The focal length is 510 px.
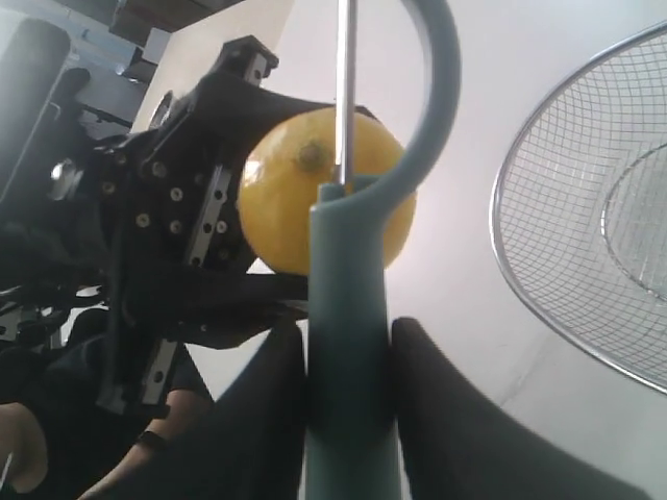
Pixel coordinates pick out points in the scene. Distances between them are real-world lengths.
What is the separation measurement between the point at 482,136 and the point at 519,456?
455 millimetres

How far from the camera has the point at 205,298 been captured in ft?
0.60

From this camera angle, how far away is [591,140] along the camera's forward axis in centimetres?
38.4

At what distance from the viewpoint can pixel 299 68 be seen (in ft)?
2.91

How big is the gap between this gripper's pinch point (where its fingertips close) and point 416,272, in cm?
38.4

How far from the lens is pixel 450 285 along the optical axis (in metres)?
0.46

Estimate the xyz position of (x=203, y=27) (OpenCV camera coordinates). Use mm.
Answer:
(-417, -647, 1676)

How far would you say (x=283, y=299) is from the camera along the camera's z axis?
7.00 inches

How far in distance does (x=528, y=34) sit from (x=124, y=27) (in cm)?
304.2

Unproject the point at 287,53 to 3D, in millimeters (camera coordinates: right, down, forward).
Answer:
(-84, -324, 962)

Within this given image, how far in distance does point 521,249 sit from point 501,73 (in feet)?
0.64

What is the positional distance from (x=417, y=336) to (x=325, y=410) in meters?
0.02

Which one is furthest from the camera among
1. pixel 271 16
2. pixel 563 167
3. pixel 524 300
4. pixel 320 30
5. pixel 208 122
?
pixel 271 16

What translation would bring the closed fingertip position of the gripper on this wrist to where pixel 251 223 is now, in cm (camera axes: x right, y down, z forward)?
(-2.8, -3.5, 4.6)

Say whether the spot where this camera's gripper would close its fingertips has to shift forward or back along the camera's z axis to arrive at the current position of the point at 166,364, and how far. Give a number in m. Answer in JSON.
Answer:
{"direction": "forward", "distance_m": 0.083}

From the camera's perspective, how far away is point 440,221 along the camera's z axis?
494 millimetres

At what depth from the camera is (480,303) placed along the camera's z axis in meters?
0.42

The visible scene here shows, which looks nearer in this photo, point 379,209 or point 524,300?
point 379,209

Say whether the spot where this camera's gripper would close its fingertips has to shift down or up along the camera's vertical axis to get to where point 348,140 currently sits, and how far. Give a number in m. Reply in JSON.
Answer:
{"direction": "up", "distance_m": 0.055}

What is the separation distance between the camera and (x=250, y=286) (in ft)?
0.60

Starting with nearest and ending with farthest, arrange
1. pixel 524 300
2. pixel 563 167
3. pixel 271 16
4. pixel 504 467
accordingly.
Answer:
pixel 504 467 < pixel 524 300 < pixel 563 167 < pixel 271 16

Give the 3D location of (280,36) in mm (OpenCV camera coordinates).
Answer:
(-102, -378, 1024)

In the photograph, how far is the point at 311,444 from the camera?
0.336 feet

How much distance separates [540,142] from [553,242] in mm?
78

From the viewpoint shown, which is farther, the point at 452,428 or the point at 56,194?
the point at 56,194

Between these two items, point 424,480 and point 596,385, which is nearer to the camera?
point 424,480

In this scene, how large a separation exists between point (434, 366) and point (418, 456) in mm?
15
